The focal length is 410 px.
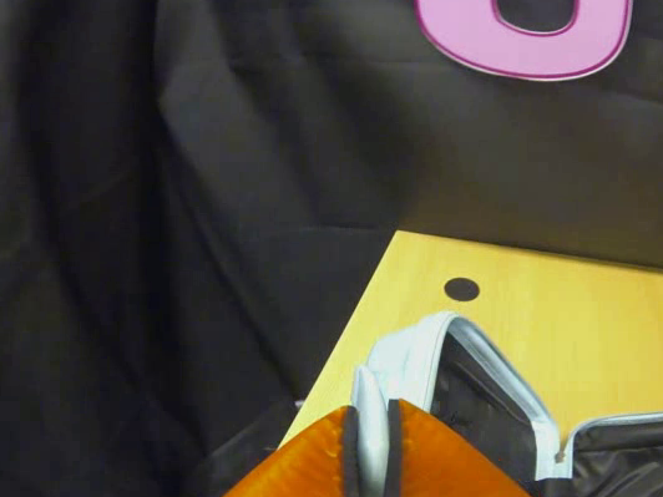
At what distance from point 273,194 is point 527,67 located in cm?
46.1

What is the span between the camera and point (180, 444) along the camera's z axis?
27.23 inches

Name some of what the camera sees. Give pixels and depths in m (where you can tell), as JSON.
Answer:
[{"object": "wooden table", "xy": [641, 333], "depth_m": 0.424}, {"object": "suitcase lid", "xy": [454, 381]}, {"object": "pale handle", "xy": [367, 406]}]

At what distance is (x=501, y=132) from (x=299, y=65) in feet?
1.036

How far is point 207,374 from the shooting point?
0.770 metres

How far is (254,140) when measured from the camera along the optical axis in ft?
2.043

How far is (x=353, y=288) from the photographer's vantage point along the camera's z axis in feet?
2.526

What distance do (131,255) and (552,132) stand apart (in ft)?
2.198

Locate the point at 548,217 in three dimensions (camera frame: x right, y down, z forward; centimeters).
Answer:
(33.5, -5.4, 55.1)

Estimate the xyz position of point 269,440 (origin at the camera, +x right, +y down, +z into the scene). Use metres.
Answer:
(-0.158, 0.512, 0.837)

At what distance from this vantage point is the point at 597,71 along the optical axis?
1.240ft

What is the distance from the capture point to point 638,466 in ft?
0.875

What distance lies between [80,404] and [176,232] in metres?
0.382

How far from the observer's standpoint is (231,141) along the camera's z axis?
0.625 meters

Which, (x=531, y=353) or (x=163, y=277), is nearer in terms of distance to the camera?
(x=531, y=353)

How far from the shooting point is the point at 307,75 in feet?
1.791

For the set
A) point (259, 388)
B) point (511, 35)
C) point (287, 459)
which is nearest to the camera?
point (287, 459)

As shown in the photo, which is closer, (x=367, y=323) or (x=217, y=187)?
(x=367, y=323)
